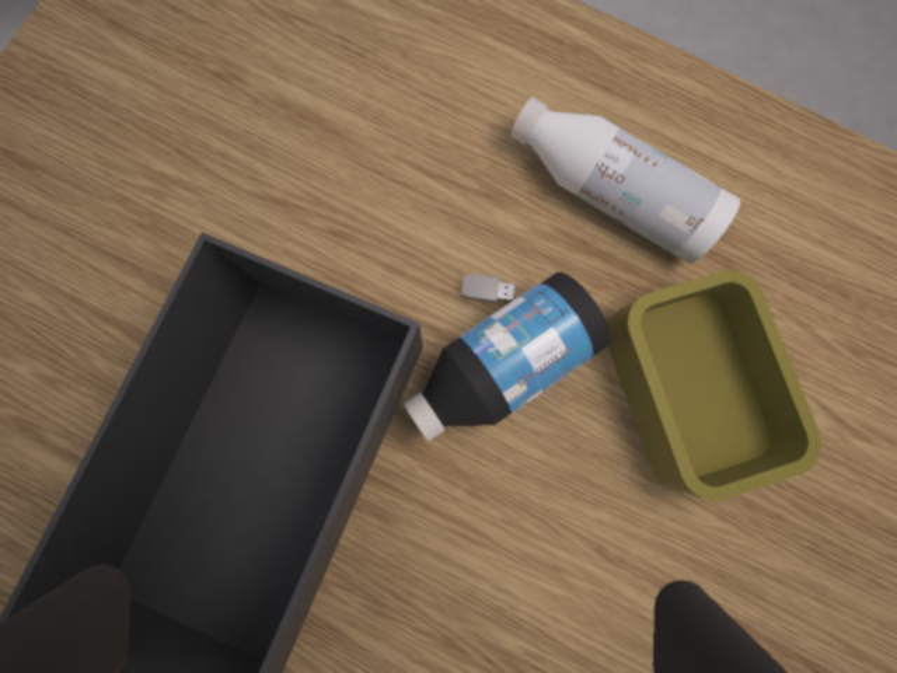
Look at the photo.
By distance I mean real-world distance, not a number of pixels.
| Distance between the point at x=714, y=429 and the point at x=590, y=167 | 20cm |
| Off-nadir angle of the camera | 9 degrees |
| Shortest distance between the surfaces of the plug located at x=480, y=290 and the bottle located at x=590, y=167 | 8cm |
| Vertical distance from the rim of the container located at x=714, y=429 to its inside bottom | 4cm |
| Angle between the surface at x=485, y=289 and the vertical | 90 degrees |
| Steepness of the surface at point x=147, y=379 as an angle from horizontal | 90 degrees |
